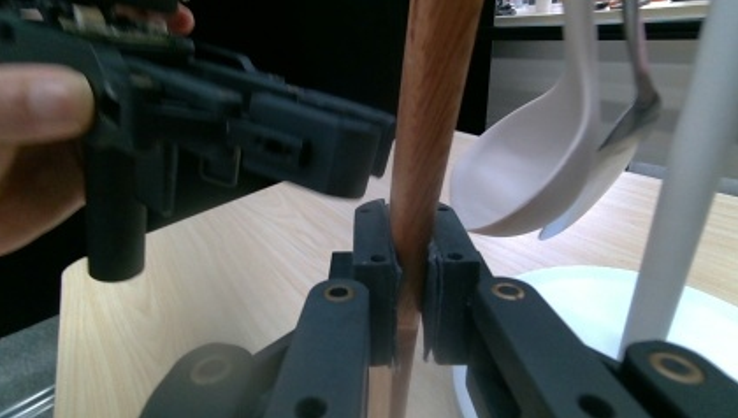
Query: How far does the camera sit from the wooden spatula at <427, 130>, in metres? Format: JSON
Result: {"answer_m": 0.072}
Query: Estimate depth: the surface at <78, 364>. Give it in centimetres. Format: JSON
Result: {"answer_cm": 29.9}
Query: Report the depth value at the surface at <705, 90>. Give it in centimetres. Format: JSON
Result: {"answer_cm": 14.0}
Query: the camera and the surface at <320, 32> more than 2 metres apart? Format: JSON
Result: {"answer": false}
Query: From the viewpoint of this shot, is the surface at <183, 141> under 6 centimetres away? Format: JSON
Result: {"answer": false}
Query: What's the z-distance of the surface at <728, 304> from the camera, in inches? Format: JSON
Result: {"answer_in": 10.4}
